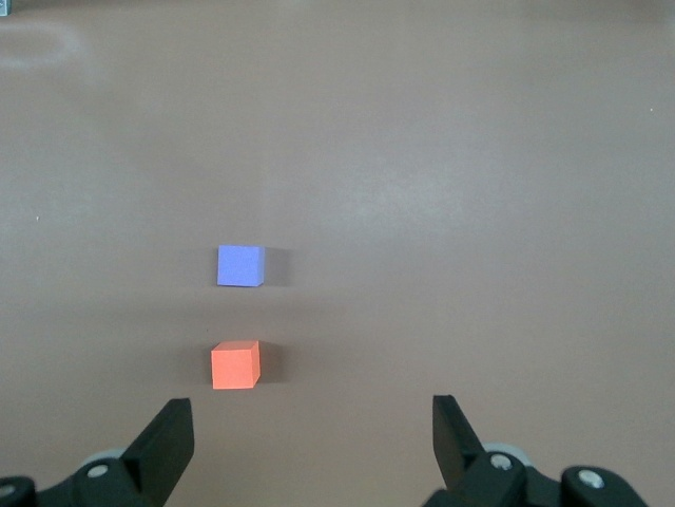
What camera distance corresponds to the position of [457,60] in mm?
662

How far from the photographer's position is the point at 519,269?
678mm

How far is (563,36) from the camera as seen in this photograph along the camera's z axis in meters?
0.66

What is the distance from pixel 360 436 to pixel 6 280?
652 millimetres

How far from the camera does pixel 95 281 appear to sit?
26.81 inches

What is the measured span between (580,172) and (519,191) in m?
0.11

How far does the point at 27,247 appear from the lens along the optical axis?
0.68 m

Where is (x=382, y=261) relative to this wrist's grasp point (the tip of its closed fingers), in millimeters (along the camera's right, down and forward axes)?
(81, -49, 514)

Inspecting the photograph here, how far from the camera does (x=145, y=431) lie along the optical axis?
0.13 meters

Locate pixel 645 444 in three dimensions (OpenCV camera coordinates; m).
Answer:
(0.522, 0.322, 0.691)

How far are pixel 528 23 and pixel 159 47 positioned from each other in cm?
60.4

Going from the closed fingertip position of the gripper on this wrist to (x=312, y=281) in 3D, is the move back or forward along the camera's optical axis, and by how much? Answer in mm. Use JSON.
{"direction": "forward", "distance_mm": 516}

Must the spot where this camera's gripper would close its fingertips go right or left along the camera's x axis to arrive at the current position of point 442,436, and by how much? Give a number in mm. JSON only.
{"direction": "right", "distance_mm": 47}

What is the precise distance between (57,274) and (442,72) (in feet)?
2.37

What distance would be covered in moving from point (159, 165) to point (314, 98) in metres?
0.28

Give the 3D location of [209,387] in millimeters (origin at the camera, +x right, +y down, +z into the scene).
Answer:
(-222, 223, 689)

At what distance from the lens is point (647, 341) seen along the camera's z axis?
0.68m

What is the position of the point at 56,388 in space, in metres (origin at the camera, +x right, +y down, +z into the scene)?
(-0.484, 0.227, 0.690)

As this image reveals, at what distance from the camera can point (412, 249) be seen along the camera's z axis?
67.7 centimetres

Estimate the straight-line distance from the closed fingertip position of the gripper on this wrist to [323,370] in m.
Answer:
0.54

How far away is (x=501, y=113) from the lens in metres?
0.67

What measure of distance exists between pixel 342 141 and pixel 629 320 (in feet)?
1.86
